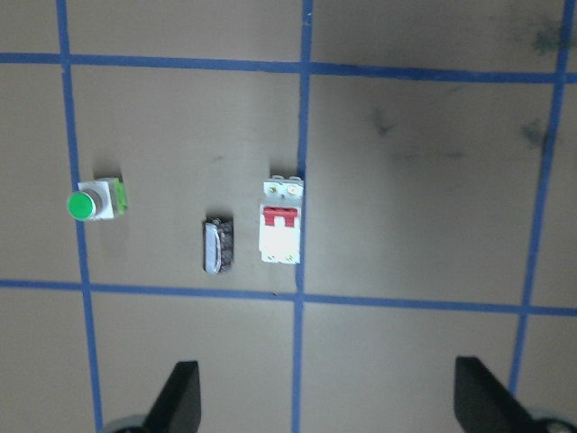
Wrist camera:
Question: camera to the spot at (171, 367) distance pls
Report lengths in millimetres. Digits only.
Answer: 491

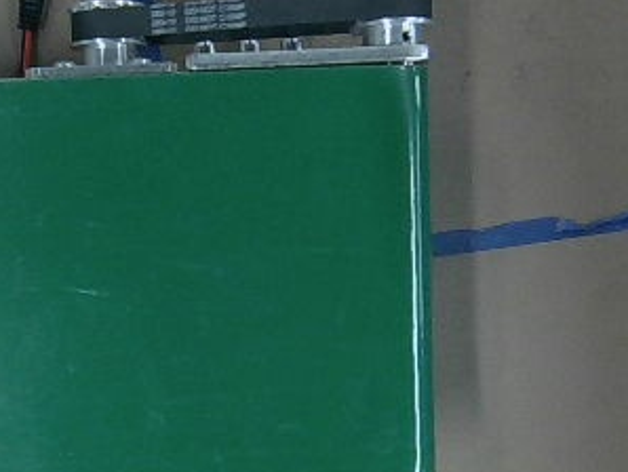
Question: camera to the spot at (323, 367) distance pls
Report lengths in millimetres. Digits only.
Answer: 327

